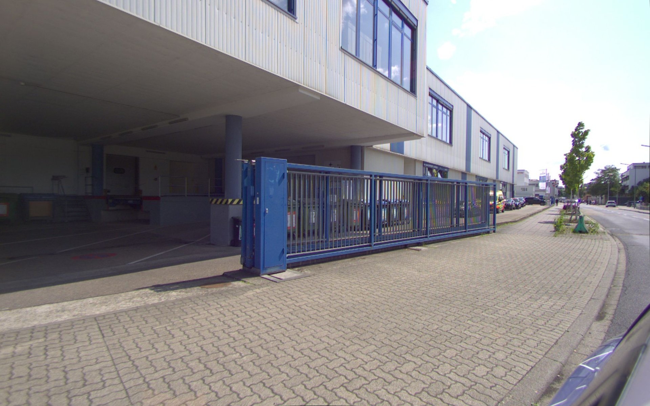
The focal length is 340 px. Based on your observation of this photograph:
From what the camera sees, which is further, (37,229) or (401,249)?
(37,229)

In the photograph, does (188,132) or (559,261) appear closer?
(559,261)

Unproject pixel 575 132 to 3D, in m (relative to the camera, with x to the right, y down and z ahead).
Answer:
(17.08, -4.30, 22.51)

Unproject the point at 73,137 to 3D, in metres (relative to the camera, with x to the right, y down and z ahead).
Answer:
(-13.13, -3.16, 17.87)

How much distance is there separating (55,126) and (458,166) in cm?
2886

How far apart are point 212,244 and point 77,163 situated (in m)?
13.7

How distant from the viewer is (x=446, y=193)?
11.2 meters

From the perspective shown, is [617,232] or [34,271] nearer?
[34,271]

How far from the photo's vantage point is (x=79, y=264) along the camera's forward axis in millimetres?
7659

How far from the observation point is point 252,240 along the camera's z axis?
6.28 meters

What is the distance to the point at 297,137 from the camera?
1715cm

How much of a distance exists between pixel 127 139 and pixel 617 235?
22978 millimetres

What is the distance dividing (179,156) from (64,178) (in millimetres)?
7076

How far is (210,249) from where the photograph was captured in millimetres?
9915

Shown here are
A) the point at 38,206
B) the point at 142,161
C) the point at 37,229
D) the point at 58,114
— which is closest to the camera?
the point at 58,114

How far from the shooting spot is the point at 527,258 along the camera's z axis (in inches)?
328

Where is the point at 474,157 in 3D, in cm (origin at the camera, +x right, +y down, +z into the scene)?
(1604, -422, 3514)

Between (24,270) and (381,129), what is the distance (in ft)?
41.7

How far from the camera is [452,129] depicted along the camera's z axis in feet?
96.4

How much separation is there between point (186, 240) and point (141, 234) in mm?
2804

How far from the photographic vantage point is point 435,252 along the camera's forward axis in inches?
347

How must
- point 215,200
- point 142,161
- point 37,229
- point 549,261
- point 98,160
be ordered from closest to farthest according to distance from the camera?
point 549,261, point 215,200, point 37,229, point 98,160, point 142,161

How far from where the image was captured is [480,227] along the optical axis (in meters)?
13.1
